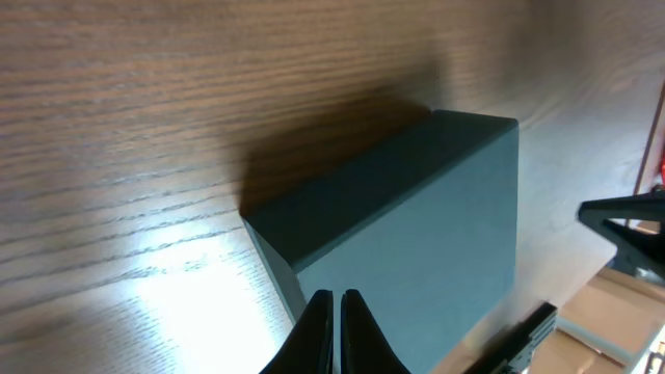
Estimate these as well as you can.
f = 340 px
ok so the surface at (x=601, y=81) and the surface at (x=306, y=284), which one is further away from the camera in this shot the surface at (x=601, y=81)
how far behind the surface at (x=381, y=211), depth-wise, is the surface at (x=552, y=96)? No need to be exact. approximately 24 cm
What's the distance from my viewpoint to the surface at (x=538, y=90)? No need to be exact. approximately 42 cm
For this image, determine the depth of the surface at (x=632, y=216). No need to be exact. approximately 25 cm
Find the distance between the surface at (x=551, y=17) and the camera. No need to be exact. approximately 39 cm
